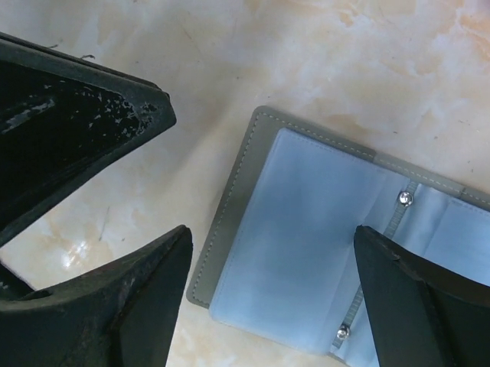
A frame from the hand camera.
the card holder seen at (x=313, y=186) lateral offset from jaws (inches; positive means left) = -0.7
